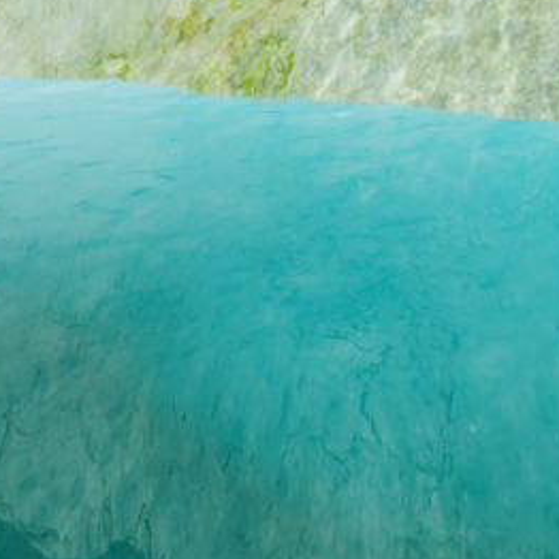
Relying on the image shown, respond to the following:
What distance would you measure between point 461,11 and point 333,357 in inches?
331

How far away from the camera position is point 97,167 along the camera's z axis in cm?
1701

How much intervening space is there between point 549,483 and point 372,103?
8.36 m

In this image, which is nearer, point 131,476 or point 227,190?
point 131,476

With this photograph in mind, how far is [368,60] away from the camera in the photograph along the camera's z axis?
49.2ft

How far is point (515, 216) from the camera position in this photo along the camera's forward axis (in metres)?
12.1

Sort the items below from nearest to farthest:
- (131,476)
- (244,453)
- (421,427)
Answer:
1. (421,427)
2. (244,453)
3. (131,476)

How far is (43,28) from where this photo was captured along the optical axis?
67.1 feet

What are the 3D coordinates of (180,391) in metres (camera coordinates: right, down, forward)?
(-1.78, 1.89, 12.32)

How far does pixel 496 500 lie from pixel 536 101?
737 cm

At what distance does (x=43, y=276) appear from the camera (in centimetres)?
1620

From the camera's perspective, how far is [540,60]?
13.2 meters

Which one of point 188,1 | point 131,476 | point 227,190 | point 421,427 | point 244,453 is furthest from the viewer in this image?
point 188,1

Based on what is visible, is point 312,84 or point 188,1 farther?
point 188,1

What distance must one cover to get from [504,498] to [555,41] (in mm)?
8590

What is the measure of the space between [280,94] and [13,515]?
34.6 feet

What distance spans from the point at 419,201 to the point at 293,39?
5.51 meters

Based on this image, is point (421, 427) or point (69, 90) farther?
point (69, 90)

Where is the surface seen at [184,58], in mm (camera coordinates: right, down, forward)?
(-2615, -6093, 17914)

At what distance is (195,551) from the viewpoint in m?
11.9

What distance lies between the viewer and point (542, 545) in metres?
9.69

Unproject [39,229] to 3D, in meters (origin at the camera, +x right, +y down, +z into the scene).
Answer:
(-6.00, -1.32, 16.69)

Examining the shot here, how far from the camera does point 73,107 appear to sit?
18540 millimetres
